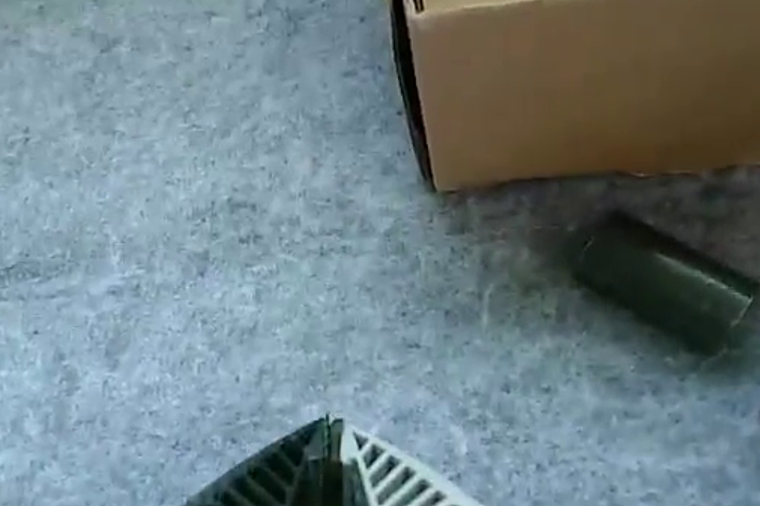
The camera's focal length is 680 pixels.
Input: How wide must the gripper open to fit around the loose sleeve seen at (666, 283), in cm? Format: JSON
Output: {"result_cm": 1.8}
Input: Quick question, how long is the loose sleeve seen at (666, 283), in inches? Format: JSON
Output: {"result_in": 1.6}
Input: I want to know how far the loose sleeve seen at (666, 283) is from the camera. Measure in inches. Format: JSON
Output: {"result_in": 5.6}
